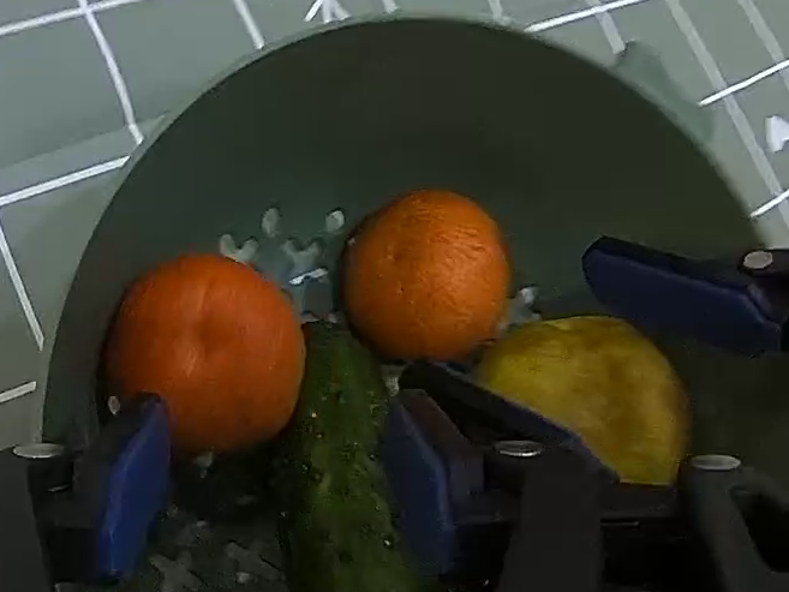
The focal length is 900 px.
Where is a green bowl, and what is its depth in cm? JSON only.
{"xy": [357, 115], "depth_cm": 21.6}
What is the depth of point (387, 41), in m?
0.199
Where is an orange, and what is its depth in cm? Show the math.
Pixel: (424, 271)
Edges: (342, 274), (510, 274)
Size in pixels = 510 − 342 = 168 px
True size ≈ 4.6 cm
Depth = focal length × true size / size in pixels = 900 × 4.6 / 168 = 24.6 cm
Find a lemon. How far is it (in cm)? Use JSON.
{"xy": [604, 381], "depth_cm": 20.9}
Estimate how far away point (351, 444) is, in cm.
19.7
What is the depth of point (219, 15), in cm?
27.4
